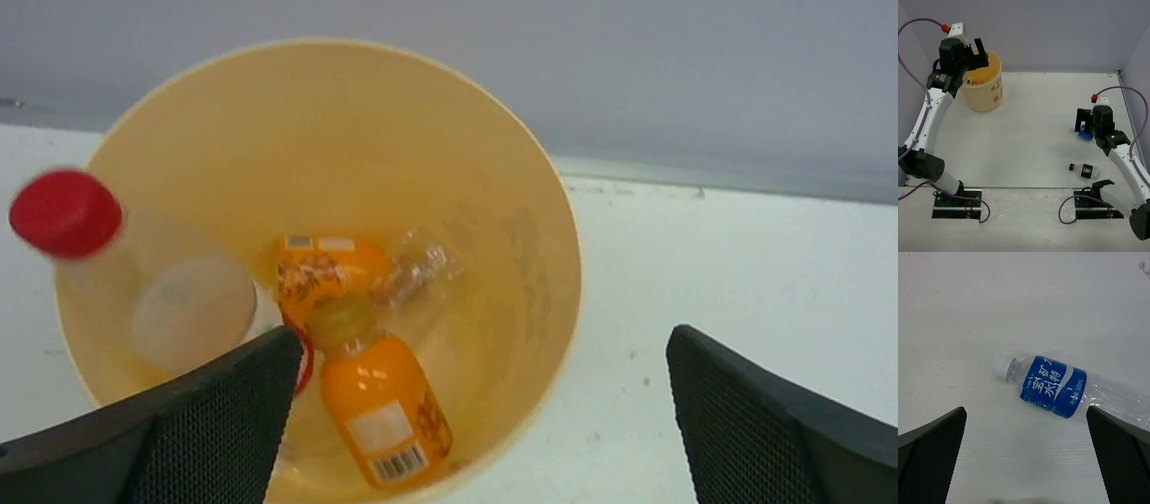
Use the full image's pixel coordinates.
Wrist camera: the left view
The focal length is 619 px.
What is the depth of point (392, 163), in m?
0.402
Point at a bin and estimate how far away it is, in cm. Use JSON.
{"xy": [523, 237], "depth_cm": 36.8}
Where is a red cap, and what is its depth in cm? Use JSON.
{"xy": [67, 214], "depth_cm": 21.0}
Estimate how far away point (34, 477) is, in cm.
6.8
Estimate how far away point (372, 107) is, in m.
0.357
